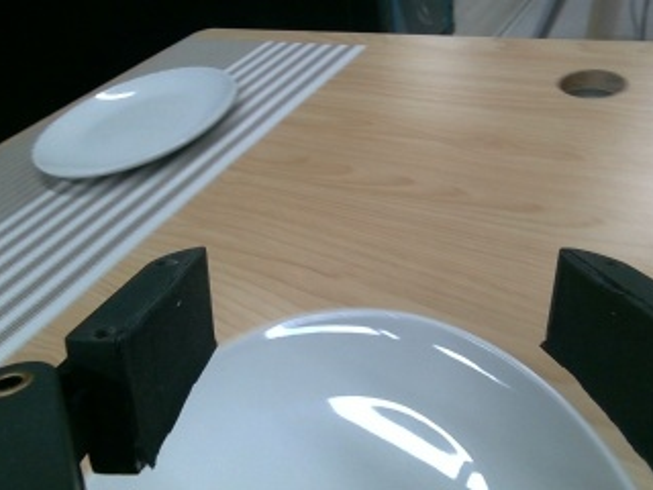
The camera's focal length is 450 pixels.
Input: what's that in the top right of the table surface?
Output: a round hole in the table
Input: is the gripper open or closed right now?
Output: the gripper is open, with its two fingers spread apart.
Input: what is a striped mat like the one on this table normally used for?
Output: it's used to protect and decorate a table, usually under dishes.
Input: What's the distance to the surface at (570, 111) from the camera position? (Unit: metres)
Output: 0.325
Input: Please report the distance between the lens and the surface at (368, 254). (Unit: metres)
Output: 0.266
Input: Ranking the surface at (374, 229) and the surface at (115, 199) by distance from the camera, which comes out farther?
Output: surface at (115, 199)
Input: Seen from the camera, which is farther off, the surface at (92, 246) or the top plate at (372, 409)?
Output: surface at (92, 246)
